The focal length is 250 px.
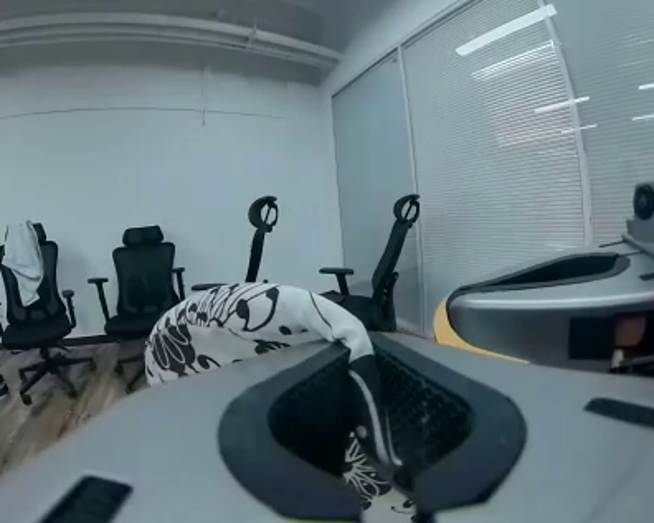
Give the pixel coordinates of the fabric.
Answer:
[232, 324]

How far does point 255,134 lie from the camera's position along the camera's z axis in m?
2.276

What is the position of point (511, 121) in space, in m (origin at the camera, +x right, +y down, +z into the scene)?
(0.976, -0.707, 0.965)

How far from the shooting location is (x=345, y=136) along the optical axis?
2.233 metres

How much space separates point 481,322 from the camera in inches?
4.25

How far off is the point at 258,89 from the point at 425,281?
247.9cm

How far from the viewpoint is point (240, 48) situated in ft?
5.694

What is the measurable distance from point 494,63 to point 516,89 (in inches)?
8.61

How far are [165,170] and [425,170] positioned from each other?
2208mm

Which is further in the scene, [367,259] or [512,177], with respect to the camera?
[367,259]

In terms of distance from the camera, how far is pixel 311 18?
77.63 inches

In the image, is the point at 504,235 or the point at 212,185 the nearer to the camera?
the point at 504,235

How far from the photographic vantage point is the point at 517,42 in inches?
29.66

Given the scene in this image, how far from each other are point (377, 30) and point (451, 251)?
1.973m

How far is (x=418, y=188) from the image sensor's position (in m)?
1.641

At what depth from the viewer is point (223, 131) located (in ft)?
7.026

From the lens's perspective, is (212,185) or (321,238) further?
(321,238)

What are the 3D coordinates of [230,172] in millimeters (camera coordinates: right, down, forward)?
(-950, -825, 2241)
